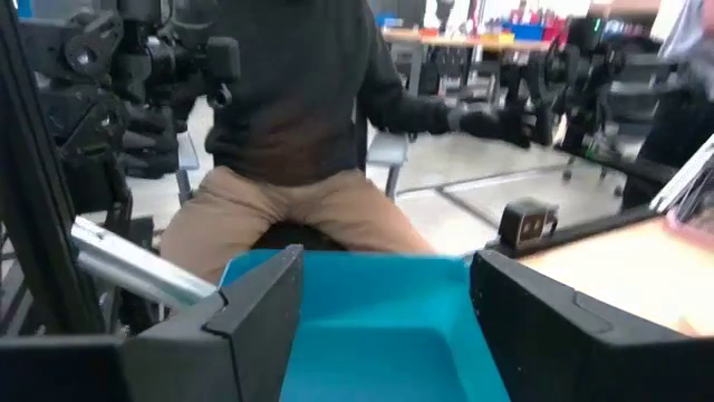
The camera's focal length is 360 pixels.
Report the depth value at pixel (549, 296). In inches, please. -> 2.8 inches
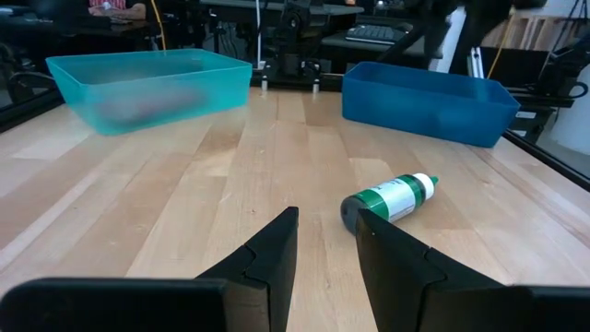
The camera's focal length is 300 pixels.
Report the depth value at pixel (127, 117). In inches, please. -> 15.4 inches
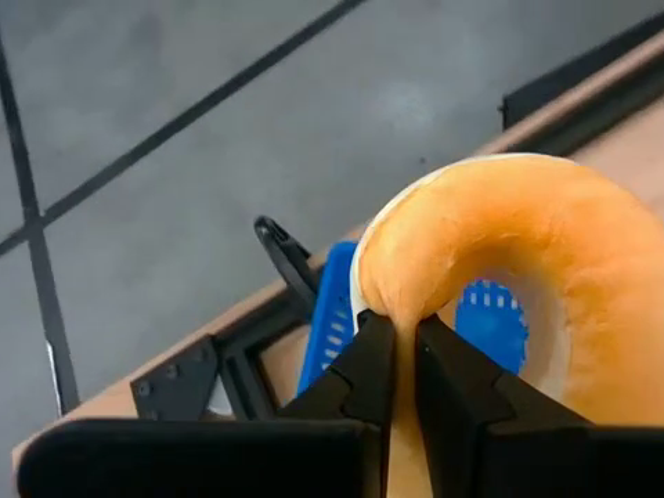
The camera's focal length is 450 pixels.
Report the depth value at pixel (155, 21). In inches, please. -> 76.1 inches
